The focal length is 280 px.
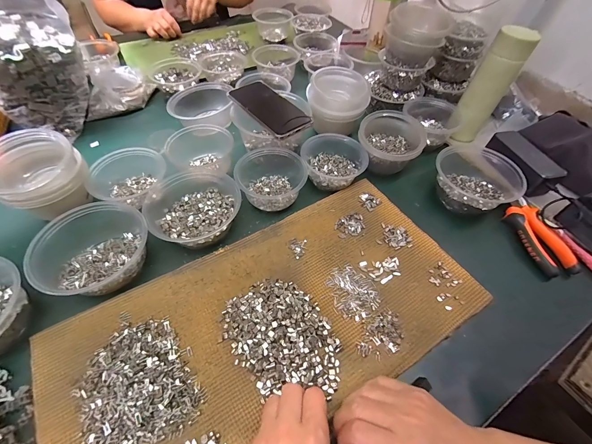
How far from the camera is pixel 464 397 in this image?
12.61 inches

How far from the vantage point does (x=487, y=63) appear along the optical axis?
18.98 inches

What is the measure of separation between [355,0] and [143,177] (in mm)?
955

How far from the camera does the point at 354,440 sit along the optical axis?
238 mm

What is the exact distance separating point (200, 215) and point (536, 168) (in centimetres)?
55.7

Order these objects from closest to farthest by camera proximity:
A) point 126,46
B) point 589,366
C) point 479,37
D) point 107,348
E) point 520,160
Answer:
point 107,348
point 589,366
point 520,160
point 479,37
point 126,46

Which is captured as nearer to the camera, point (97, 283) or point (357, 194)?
point (97, 283)

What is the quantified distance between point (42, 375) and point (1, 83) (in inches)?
18.89

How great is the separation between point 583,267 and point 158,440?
601 mm

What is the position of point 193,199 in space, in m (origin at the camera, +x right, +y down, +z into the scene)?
(-0.165, -0.036, 0.453)

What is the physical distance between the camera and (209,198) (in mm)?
452

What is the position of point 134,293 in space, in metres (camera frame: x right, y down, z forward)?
(-0.213, 0.094, 0.371)

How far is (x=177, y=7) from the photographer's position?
2.897 feet

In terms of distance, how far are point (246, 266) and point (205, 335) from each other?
0.106 metres

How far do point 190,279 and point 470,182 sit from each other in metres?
0.497

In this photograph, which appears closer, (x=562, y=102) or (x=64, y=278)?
(x=64, y=278)

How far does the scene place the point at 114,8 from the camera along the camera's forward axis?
0.833 m

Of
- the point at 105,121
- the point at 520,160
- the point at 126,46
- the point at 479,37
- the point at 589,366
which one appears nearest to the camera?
the point at 589,366

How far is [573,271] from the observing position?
41.0cm

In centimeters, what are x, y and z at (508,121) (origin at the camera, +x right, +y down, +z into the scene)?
(47.0, -22.1, 62.3)

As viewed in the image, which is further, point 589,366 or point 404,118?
point 404,118

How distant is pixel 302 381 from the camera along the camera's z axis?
12.32 inches

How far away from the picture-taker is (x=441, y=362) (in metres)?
0.338
